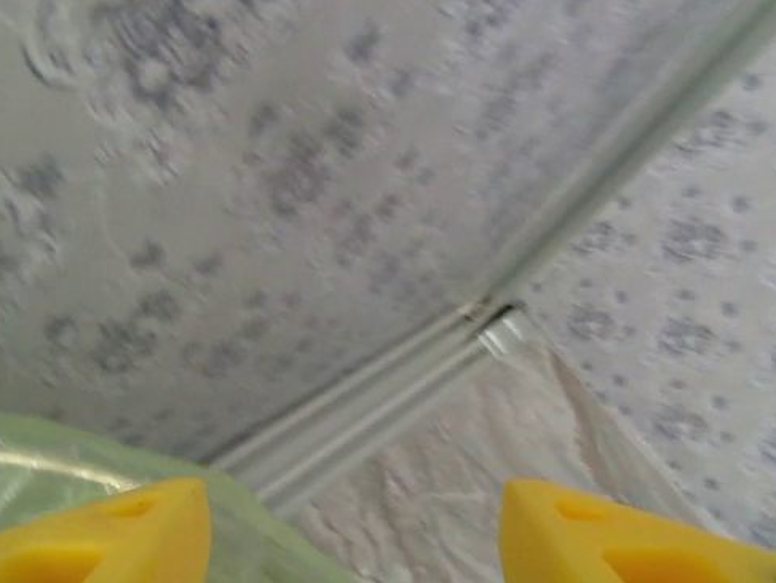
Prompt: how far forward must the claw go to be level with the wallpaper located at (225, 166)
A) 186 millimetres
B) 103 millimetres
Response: B

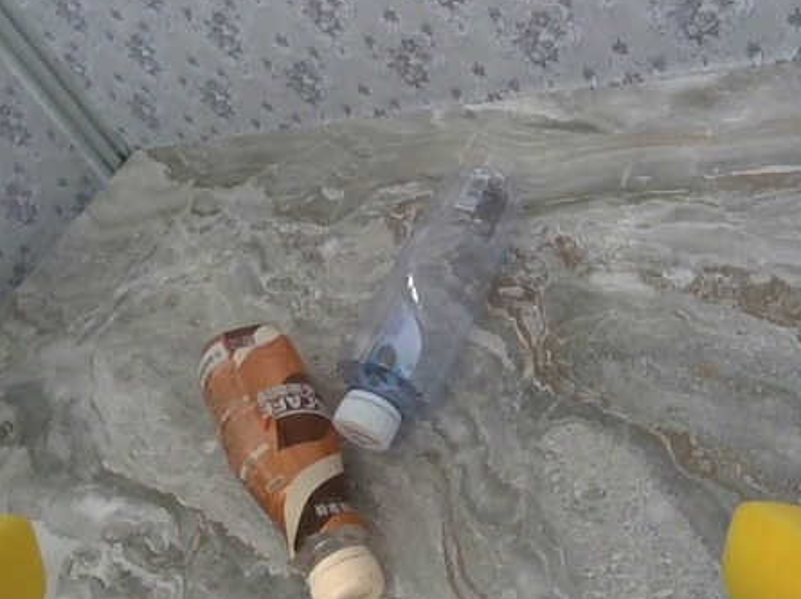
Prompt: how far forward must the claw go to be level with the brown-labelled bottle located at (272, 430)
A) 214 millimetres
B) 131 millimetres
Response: A

